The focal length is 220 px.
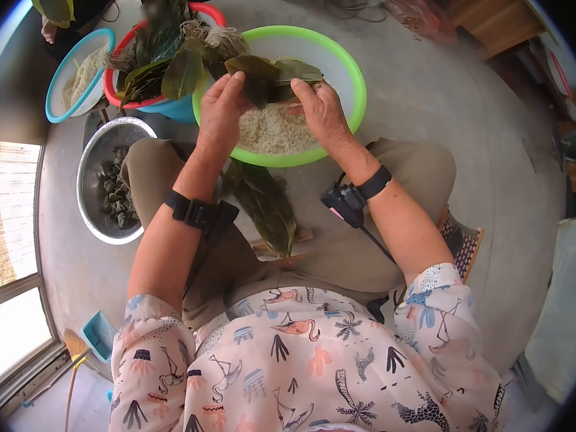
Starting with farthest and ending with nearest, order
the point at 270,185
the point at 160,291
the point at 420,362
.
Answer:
1. the point at 270,185
2. the point at 160,291
3. the point at 420,362

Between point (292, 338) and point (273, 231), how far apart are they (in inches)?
22.97

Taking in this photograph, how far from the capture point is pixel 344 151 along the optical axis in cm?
26.9

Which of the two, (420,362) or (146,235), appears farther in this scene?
(146,235)

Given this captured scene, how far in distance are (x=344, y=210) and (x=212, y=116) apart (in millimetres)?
221

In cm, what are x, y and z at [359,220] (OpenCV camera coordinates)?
(10.2, 0.6, 30.4)

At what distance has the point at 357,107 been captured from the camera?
1.336 ft

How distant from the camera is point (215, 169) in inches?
11.12

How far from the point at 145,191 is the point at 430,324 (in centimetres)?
43.0

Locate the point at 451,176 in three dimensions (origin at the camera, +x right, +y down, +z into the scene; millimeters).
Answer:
(272, -66, 288)

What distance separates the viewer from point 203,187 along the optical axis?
27.7cm

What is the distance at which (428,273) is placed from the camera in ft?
0.83

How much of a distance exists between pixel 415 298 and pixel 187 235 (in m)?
0.30

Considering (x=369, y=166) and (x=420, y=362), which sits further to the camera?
(x=369, y=166)

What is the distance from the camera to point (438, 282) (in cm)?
23.2

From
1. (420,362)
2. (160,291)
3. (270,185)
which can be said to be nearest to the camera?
(420,362)

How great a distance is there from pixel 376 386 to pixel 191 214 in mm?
297

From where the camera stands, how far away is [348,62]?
1.310 feet

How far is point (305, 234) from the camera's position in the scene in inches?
30.73

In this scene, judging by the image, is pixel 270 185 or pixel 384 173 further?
pixel 270 185

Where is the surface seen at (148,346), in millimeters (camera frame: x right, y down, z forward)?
(-149, 140, 172)

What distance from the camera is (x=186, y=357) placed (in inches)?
8.51

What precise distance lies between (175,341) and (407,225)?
1.071ft
